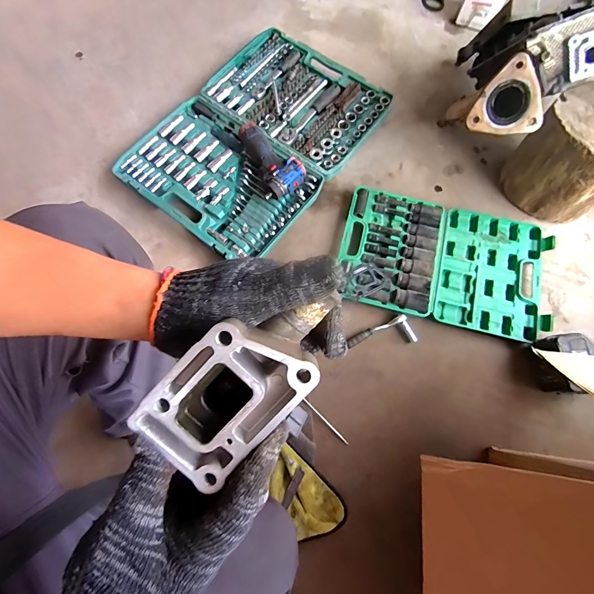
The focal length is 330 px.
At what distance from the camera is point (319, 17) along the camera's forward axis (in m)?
1.06

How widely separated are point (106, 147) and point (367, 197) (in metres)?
0.73

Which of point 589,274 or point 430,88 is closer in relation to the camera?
point 589,274

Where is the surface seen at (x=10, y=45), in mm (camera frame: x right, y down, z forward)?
(-875, -769, 996)

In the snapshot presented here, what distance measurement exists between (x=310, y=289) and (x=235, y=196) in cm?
68.0

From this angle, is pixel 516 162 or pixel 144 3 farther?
pixel 144 3

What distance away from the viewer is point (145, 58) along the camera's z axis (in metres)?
1.01

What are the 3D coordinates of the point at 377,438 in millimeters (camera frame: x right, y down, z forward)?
(167, 293, 676)

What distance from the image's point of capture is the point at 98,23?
101.5cm

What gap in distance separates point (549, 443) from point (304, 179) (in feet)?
2.58

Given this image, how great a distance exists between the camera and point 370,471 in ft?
2.17

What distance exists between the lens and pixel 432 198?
855mm

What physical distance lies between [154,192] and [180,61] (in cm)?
48.2

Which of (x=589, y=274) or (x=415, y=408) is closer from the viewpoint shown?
(x=415, y=408)

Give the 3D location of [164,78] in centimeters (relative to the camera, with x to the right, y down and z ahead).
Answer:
(-39.5, -65.1, 97.2)

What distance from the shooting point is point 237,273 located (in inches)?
8.51

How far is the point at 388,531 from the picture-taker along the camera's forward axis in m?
0.60

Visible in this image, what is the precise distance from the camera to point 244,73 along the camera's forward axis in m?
0.92

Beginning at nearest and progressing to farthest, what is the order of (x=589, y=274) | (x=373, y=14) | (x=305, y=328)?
(x=305, y=328) < (x=589, y=274) < (x=373, y=14)

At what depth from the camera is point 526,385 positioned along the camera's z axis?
2.325 feet

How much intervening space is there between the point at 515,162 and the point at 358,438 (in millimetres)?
749

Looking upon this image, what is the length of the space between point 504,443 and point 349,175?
711 mm

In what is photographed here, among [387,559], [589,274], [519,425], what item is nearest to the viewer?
[387,559]
